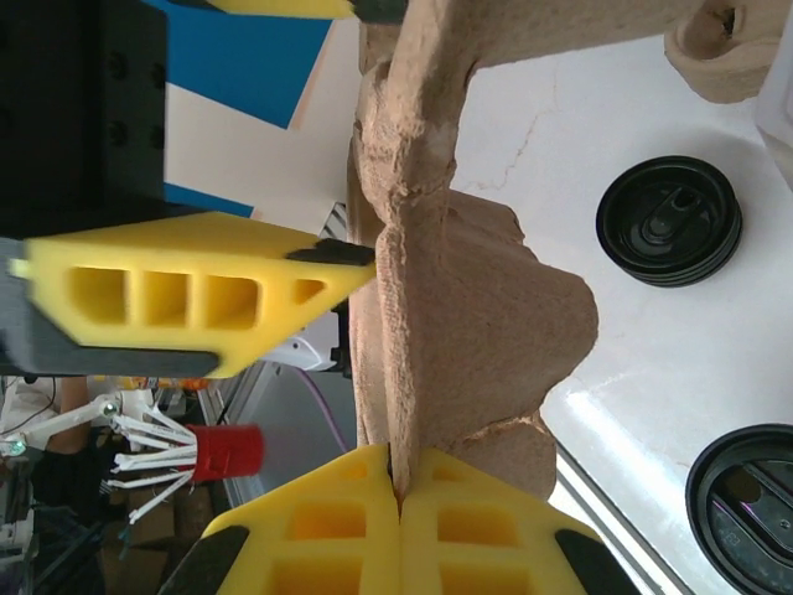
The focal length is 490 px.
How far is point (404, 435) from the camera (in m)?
0.07
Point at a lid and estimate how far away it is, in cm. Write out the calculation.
Location: (670, 222)
Edge pixels: (624, 174), (719, 268)
Apparent size = √((719 − 624)² + (268 − 174)²) = 134 px
Real size ≈ 9.6 cm
Depth = focal length × real size ÷ apparent size = 490 × 9.6 ÷ 134 = 35.1 cm
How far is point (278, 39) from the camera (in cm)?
60.1
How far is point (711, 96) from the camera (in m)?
0.34
